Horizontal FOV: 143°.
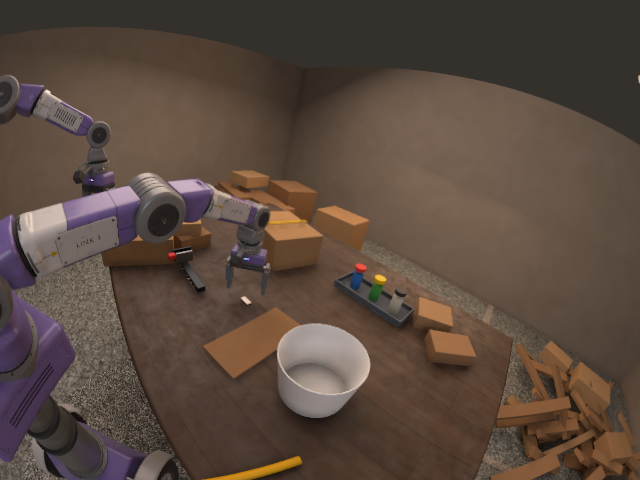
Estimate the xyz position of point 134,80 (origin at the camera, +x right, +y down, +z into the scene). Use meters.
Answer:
(-2.306, -1.982, 2.156)

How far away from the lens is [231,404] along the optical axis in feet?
1.40

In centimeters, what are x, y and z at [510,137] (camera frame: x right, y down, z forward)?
(206.1, -110.9, 208.2)

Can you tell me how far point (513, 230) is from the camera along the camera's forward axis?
2254 mm

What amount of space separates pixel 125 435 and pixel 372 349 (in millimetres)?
1227

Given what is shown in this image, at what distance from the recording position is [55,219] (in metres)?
0.20

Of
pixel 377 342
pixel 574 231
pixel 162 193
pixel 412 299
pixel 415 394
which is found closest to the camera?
pixel 162 193

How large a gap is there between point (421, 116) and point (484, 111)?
2.637 ft

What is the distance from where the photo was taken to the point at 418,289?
1.02 m

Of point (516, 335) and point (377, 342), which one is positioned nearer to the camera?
point (377, 342)

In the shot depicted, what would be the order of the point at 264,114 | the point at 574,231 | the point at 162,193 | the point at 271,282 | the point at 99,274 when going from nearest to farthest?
1. the point at 162,193
2. the point at 271,282
3. the point at 99,274
4. the point at 574,231
5. the point at 264,114

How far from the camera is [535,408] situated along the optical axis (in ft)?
3.01

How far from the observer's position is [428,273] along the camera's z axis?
118.24 inches

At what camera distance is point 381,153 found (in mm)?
3242

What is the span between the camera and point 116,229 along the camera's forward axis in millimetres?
285

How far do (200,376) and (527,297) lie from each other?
316.3cm

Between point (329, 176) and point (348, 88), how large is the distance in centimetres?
142.1

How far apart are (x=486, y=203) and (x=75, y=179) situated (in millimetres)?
3181

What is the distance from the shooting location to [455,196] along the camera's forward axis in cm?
267.5

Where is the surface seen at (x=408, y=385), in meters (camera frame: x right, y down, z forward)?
(0.226, 0.371, 0.555)

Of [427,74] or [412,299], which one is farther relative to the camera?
[427,74]

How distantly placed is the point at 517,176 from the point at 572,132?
0.87 metres

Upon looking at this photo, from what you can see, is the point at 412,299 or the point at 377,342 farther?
the point at 412,299
